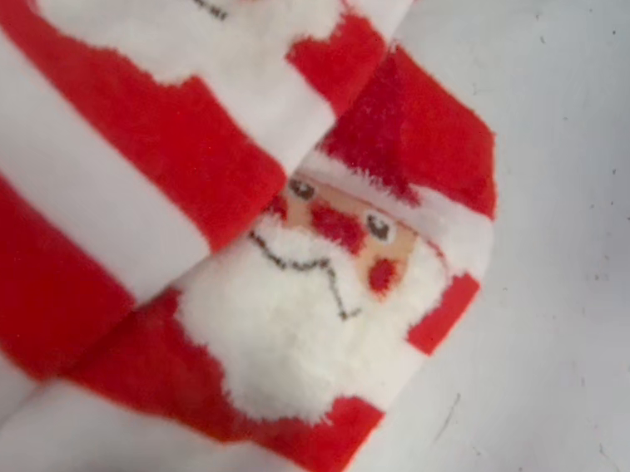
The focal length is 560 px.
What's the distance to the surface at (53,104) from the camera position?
The surface at (53,104) has a depth from the camera of 79mm.

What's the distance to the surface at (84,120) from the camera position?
The surface at (84,120) has a depth from the camera of 81mm.

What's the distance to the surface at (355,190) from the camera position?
The surface at (355,190) has a depth from the camera of 107mm.

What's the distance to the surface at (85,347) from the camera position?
The surface at (85,347) has a depth from the camera of 83mm.

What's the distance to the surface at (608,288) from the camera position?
The surface at (608,288) has a depth from the camera of 187mm.

